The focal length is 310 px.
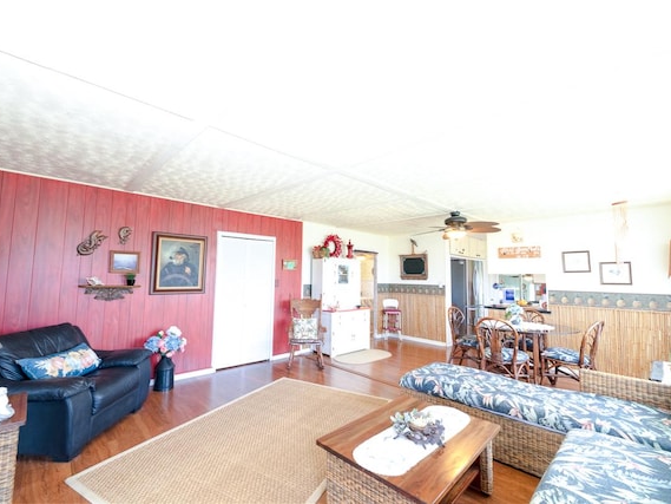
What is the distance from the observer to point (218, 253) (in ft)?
14.7

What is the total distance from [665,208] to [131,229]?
6.83 meters

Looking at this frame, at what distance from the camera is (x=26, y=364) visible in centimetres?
230

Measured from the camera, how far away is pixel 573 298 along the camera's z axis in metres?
4.87

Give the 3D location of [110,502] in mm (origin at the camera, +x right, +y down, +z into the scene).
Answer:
(-1353, 1498, 1768)

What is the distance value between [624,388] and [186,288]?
4581 millimetres

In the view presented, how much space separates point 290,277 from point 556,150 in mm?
4062

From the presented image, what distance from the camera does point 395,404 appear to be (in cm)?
230

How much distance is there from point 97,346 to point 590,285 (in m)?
6.67

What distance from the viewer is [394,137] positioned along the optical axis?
2.19 meters

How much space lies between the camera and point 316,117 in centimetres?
191

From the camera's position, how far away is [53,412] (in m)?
2.09

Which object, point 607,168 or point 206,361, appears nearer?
point 607,168

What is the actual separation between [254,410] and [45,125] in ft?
9.65

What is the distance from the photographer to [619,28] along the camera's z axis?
1267mm

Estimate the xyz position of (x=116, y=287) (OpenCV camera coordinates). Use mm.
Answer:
(-2539, 409, 3411)

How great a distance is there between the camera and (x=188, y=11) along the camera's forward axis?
44.7 inches

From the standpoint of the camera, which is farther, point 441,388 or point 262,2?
point 441,388

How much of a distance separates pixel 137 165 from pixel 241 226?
6.79ft

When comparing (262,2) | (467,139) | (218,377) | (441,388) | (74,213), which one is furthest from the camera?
(218,377)

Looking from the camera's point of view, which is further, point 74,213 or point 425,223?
point 425,223

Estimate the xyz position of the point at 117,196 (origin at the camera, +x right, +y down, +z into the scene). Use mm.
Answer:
(-2631, -666, 3554)

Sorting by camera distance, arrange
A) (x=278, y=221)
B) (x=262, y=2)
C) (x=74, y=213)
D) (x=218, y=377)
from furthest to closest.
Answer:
(x=278, y=221) → (x=218, y=377) → (x=74, y=213) → (x=262, y=2)
